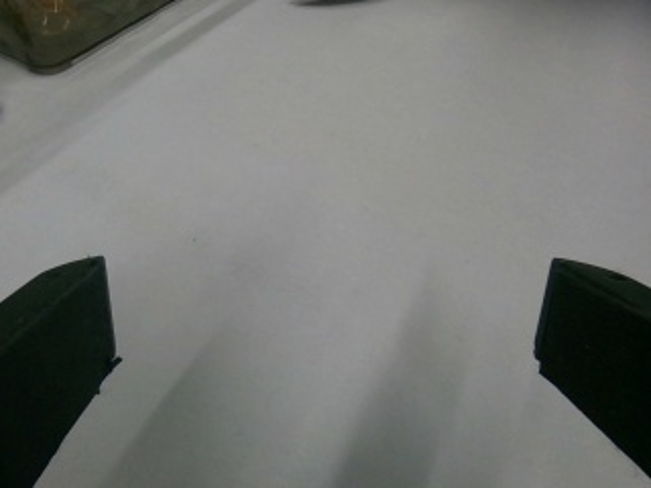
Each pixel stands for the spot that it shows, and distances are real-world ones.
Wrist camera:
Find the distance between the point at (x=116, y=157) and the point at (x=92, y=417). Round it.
That's roughly 0.09 m.
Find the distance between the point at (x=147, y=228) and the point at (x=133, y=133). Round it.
That's roughly 0.05 m.
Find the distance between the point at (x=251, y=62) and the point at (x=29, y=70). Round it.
That's roughly 0.10 m.
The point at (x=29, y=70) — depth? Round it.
The camera is 0.18 m from the point at (x=29, y=70).
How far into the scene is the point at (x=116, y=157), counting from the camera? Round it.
It's about 0.16 m away.
